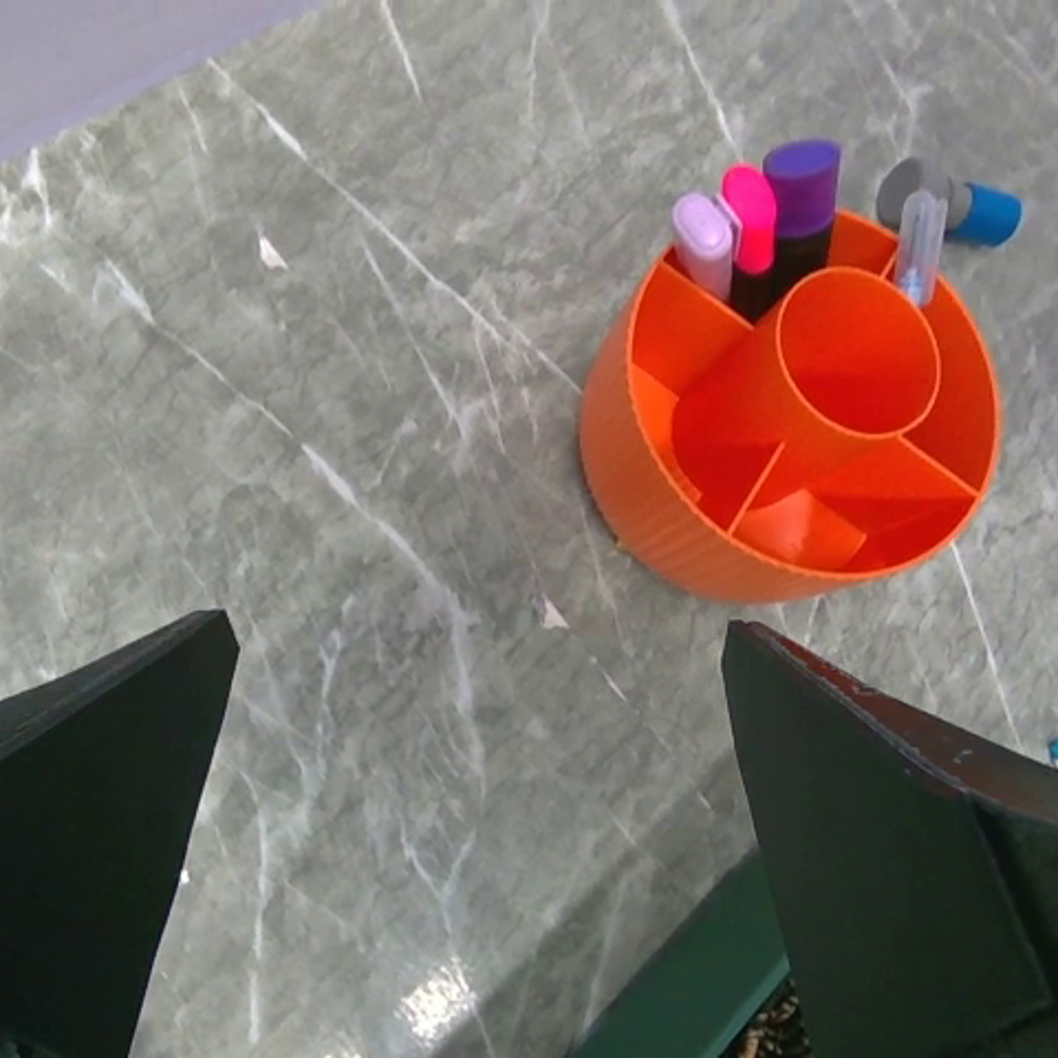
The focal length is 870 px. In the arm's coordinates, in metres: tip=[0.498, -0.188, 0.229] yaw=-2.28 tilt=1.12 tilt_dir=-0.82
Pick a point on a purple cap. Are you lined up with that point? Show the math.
Purple cap: at (801, 170)
Where the gripper would land if lowered straight down: (377, 691)
Gap right in the picture ≈ 0.125 m
Gap up in the picture ≈ 0.173 m
Picture right, in the arm's axes = (cos(yaw), sin(yaw)) = (cos(-2.28), sin(-2.28)) = (-0.651, -0.759)
Picture up, in the arm's axes = (-sin(yaw), cos(yaw)) = (0.759, -0.651)
Move = gap right × picture right + gap up × picture up = 0.125 × (-0.651, -0.759) + 0.173 × (0.759, -0.651) = (0.050, -0.207) m
Goal = tip + move = (0.498, -0.188) + (0.050, -0.207) = (0.548, -0.395) m
Distance to move = √(0.050² + (-0.207)²) = 0.213 m
Lined up (within 0.02 m)? 0.213 ≥ 0.02, so no
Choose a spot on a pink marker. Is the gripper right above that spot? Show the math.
Pink marker: at (746, 192)
Where the gripper would land if lowered straight down: (377, 691)
Gap right in the picture ≈ 0.104 m
Gap up in the picture ≈ 0.161 m
Picture right, in the arm's axes = (cos(yaw), sin(yaw)) = (cos(-2.28), sin(-2.28)) = (-0.651, -0.759)
Picture up, in the arm's axes = (-sin(yaw), cos(yaw)) = (0.759, -0.651)
Move = gap right × picture right + gap up × picture up = 0.104 × (-0.651, -0.759) + 0.161 × (0.759, -0.651) = (0.054, -0.184) m
Goal = tip + move = (0.498, -0.188) + (0.054, -0.184) = (0.552, -0.372) m
Distance to move = √(0.054² + (-0.184)²) = 0.192 m
Lined up (within 0.02 m)? 0.192 ≥ 0.02, so no
